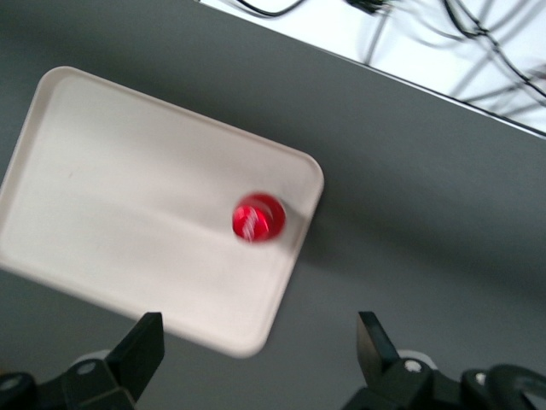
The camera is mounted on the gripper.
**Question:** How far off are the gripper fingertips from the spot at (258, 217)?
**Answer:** 6.9 inches

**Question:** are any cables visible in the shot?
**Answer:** Yes, black ones at the top right.

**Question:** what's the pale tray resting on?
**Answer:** It's lying on a plain dark grey surface.

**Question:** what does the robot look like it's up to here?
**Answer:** It may be picking up or placing a small item at the tray, though the gripper isn't holding anything yet.

